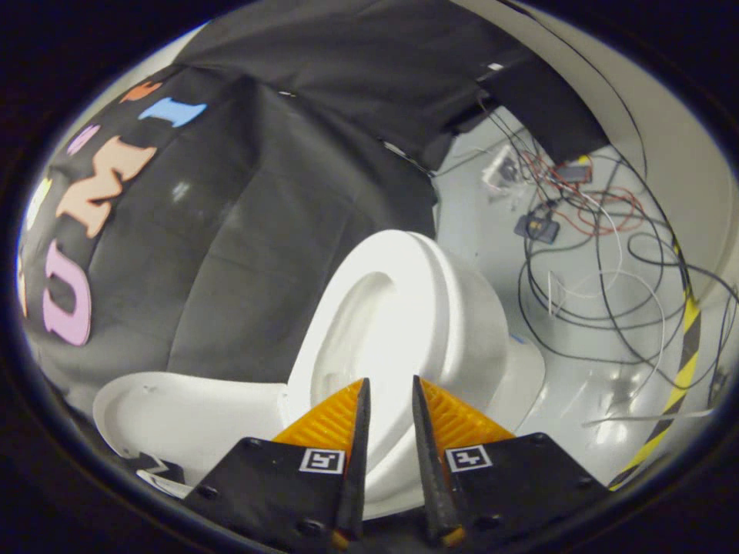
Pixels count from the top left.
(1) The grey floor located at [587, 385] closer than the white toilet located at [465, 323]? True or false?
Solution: false
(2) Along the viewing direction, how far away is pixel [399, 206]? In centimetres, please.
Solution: 84.7
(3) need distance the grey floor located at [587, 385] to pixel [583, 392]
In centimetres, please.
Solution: 1.6
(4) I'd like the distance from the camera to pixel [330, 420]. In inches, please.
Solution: 3.7
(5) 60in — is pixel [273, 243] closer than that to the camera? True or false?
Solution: true
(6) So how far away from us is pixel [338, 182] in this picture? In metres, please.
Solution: 0.743
